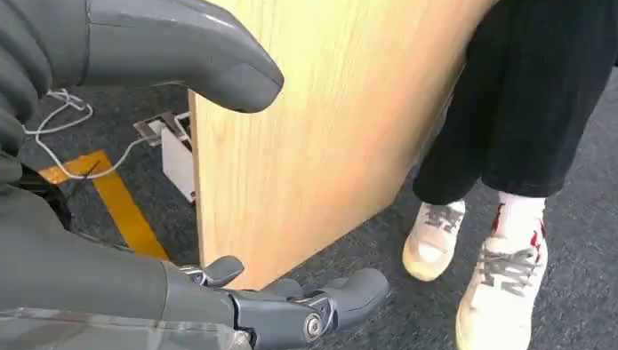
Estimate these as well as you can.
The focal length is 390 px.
Question: Kindly provide the distance between the surface at (332, 242) and the surface at (542, 123). Use millimetres. Roughly is fine. Reply in plain English.
Answer: A straight line from the surface at (332, 242) to the surface at (542, 123) would be 502mm long.

Question: I'm trying to figure out how much farther back the surface at (332, 242) is than the surface at (412, 4). Any idea in millimetres? Roughly is fine. Reply in plain English.
Answer: Along the optical axis, the surface at (332, 242) is offset behind the surface at (412, 4) by 397mm.

Question: What's the distance from my viewpoint to the surface at (542, 123) in millimetres? Roughly is fine. Reply in plain English.
Answer: Seen from the camera, the surface at (542, 123) lies at a depth of 578mm.

Question: Taking the surface at (256, 148) as the reference, how far behind it is the surface at (41, 165) in depth in millimetres? Roughly is fine. Reply in plain English.
Answer: The surface at (41, 165) sits deeper in the scene than the surface at (256, 148), by 386mm.

Question: does the camera sit more than 2000mm from the surface at (63, 153)
Answer: nope

